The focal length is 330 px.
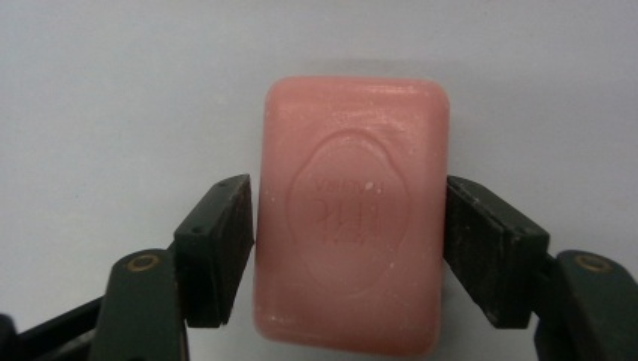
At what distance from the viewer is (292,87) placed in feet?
0.261

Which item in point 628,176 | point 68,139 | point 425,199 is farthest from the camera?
point 68,139

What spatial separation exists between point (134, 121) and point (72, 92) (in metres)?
0.030

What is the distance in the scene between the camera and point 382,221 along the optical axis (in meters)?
0.076

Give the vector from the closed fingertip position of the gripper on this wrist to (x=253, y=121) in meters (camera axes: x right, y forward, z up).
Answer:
(-0.032, 0.005, 0.028)

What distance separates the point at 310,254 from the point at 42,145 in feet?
0.408

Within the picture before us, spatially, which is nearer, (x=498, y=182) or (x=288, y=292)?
(x=288, y=292)

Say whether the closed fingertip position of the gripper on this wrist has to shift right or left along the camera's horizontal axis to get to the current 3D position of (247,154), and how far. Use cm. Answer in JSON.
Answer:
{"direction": "left", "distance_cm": 3.4}

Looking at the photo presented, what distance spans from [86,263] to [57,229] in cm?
1.9

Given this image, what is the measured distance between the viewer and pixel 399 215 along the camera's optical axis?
7.6 centimetres

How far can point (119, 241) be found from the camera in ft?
0.405

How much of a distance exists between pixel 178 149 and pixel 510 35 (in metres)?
0.121

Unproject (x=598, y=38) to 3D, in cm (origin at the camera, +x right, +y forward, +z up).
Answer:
(8.7, 10.1, 4.4)

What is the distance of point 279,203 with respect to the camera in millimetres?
79

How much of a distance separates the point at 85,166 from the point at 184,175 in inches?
1.67

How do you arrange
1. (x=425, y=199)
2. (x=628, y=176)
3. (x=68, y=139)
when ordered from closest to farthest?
(x=425, y=199) → (x=628, y=176) → (x=68, y=139)

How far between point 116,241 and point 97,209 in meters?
0.015

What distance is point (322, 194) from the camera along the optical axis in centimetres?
7.8

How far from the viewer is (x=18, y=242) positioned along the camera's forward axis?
0.130m

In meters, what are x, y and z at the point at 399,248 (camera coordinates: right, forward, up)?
(0.019, 0.076, -0.016)

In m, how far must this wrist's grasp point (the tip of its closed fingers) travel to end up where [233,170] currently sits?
0.041

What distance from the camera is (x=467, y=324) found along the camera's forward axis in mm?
104

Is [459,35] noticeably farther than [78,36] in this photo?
No

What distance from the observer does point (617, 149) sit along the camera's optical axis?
99 mm

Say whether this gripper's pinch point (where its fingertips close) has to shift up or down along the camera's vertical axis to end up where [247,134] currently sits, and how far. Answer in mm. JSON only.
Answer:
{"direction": "up", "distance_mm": 23}

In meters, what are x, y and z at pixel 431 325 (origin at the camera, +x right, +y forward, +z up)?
(0.026, 0.076, -0.034)

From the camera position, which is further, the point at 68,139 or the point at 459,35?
the point at 68,139
